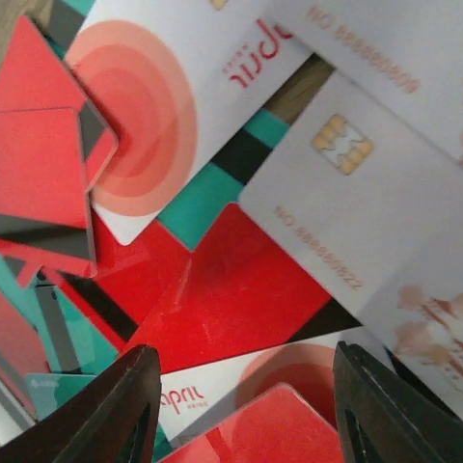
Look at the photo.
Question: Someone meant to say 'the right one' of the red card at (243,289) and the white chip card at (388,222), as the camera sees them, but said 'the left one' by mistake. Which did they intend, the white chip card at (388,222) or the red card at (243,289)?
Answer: the white chip card

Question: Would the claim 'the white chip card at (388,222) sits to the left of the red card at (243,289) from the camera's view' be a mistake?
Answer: yes

